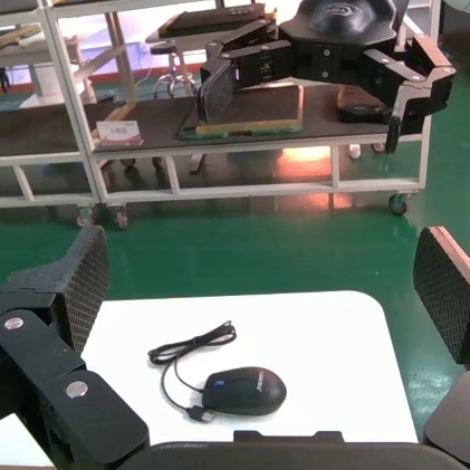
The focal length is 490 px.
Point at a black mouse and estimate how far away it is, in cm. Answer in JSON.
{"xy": [246, 391], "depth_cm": 59.8}
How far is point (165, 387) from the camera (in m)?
0.652
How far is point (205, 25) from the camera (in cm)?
244.6
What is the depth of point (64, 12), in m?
1.862
